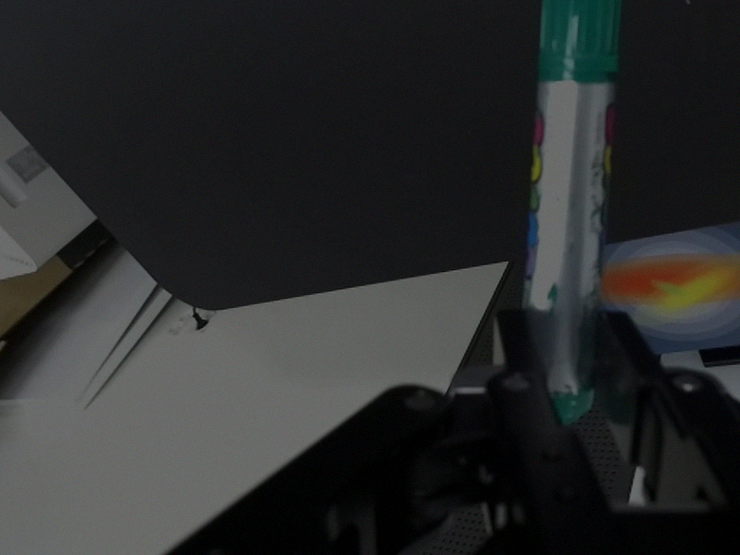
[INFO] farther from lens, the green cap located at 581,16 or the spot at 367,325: the spot at 367,325
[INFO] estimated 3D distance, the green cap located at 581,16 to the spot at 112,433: 156 centimetres
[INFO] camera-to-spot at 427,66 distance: 39 centimetres
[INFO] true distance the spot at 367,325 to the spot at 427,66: 93 centimetres
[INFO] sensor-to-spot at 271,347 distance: 143 centimetres
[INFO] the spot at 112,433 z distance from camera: 153 centimetres
